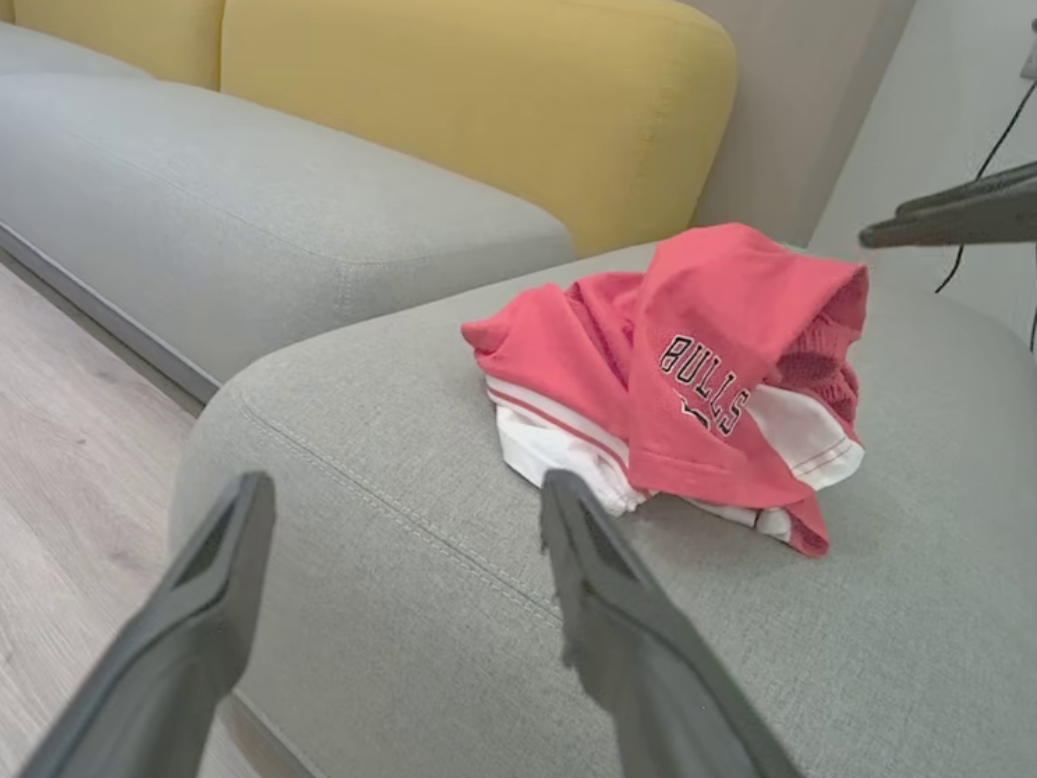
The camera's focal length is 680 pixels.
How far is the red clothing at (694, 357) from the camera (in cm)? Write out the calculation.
Real size ≈ 20.2 cm
Opposite edges: (523, 293), (853, 417)
Size in pixels = sqrt((853 - 523)^2 + (417 - 293)^2) = 353 px
Depth = focal length * real size / size in pixels = 680 * 20.2 / 353 = 38.9 cm
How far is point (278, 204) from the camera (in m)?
0.845
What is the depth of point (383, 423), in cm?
44.1
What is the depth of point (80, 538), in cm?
77.5
